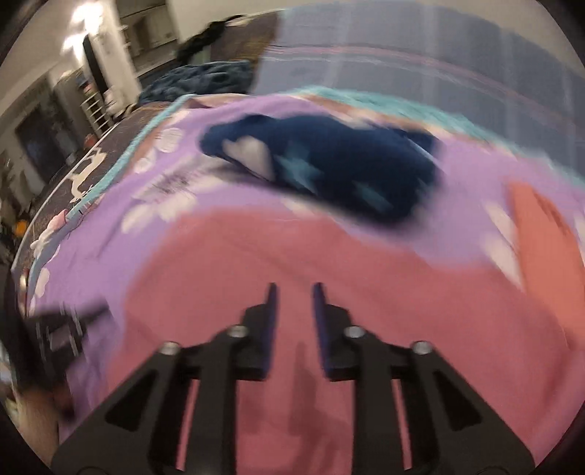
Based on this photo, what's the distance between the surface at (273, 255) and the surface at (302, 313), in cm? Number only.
6.2
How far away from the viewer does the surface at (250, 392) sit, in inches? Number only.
5.4
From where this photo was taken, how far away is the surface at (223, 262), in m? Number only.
0.213
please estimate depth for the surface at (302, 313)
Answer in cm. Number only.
17.0
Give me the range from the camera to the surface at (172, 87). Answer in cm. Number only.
70.1
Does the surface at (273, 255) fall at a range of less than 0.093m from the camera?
No.
